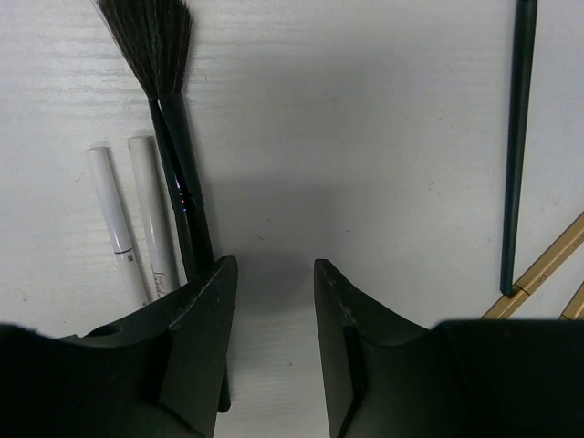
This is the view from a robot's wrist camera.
The z-distance from the camera to point (x=210, y=252) is 14.5 cm.
Measured from the camera, the farther of point (x=279, y=305) and point (x=32, y=192) is point (x=279, y=305).
The range from the camera to point (x=117, y=162) is 13.2 cm.
The distance from the camera to point (x=56, y=68) is 11.9 cm.
The photo places point (x=247, y=241) at a depth of 14.9 cm.
The camera's distance to point (x=435, y=255) comes out to 16.4 cm.
Point (x=435, y=255) and point (x=210, y=252) sit about 10.1 cm from each other.
